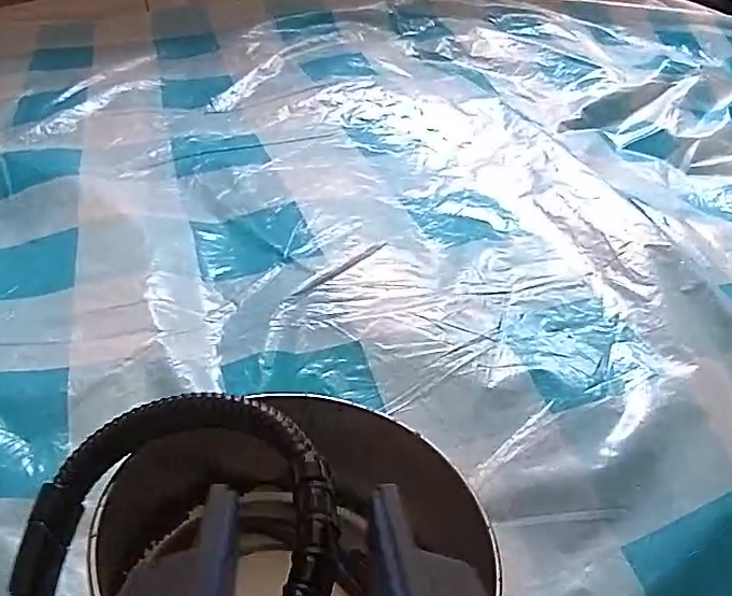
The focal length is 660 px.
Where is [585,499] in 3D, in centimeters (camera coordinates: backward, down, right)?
(-20.7, 6.6, 7.5)

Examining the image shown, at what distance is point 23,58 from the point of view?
50.8 cm

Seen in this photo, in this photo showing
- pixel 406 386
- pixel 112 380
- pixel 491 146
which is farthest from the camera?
pixel 491 146

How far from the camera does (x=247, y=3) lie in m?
0.613

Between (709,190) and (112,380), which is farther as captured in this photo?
(709,190)

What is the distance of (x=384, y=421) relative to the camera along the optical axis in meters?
0.180

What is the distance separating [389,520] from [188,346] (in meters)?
0.158

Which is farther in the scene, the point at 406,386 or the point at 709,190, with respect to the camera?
the point at 709,190

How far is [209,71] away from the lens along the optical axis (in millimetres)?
503

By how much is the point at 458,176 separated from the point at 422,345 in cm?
15.4

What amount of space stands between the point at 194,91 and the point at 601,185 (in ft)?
0.982

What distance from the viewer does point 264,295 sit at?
0.277 meters

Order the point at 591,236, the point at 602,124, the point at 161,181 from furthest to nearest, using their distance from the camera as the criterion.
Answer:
the point at 602,124 → the point at 161,181 → the point at 591,236

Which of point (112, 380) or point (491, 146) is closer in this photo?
point (112, 380)

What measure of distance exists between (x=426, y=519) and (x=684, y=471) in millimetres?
103

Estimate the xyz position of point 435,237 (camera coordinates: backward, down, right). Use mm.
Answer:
(-325, -30, 34)

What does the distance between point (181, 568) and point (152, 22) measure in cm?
61.2

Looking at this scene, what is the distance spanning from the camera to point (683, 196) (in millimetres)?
424

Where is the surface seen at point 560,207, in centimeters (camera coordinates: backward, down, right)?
(-34.1, -4.9, 10.4)

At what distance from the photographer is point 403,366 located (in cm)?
24.9

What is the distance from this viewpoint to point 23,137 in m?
0.395

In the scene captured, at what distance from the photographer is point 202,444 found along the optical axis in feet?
0.552

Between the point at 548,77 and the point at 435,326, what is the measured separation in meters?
0.375
